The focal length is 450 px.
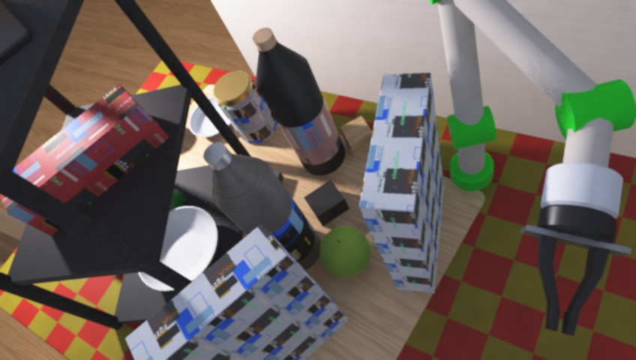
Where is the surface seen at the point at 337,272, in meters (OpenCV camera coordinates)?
(0.030, 0.144, 0.702)

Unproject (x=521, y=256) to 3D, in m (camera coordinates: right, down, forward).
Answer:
(0.308, 0.116, 0.684)

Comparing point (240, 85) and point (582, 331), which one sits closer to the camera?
point (582, 331)

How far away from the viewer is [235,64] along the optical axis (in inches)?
82.74

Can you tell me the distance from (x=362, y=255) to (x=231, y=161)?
26.6 centimetres

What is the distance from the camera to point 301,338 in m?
0.636

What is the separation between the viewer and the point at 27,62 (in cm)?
45.6

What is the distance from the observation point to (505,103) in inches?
43.12

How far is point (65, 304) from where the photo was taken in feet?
2.315

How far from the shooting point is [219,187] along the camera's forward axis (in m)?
0.570

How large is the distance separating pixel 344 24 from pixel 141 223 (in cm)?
74.6

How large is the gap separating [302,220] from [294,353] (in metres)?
0.195

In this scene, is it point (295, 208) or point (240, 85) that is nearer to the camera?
point (295, 208)

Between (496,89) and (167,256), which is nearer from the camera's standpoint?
(167,256)

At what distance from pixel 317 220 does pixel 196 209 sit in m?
0.227

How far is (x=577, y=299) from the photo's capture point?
1.392ft

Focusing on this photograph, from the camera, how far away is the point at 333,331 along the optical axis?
2.278 feet
